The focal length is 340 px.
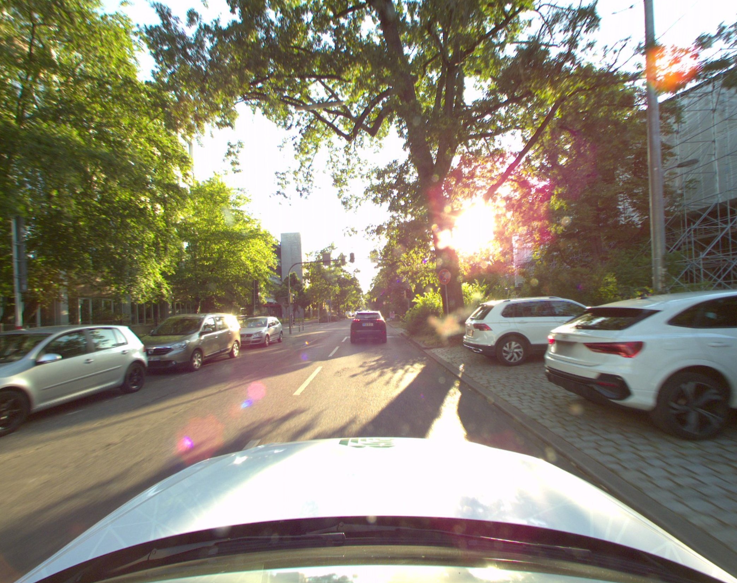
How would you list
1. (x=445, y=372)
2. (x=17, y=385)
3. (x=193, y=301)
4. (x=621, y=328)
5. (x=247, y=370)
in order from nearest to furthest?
1. (x=621, y=328)
2. (x=17, y=385)
3. (x=445, y=372)
4. (x=247, y=370)
5. (x=193, y=301)

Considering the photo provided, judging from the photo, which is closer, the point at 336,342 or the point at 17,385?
the point at 17,385

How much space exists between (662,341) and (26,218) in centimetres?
1120

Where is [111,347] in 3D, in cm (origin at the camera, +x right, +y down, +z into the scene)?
(-517, 110, 673)

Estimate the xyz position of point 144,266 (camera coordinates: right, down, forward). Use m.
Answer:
(-8.94, -0.97, 13.53)

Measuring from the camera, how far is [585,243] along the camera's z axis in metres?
29.0

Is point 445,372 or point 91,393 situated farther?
point 445,372

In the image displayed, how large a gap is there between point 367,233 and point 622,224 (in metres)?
28.3

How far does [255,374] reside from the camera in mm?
8699

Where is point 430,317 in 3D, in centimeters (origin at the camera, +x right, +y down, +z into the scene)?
(295, 126, 1656)

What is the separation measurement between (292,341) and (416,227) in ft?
38.7

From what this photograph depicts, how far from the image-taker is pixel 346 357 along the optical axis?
37.9ft

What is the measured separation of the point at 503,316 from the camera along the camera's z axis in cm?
822

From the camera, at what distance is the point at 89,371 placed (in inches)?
236

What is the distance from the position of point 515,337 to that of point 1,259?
1439cm

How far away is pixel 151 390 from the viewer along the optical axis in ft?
24.4

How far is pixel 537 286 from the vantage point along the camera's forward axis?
1402cm

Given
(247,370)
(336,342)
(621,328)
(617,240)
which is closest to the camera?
(621,328)

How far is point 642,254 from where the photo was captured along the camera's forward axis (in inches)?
1029

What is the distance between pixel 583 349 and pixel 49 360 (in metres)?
7.67

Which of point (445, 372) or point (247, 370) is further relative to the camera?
point (247, 370)

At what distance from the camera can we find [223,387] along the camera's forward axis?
7.30 metres

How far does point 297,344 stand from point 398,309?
1071 inches
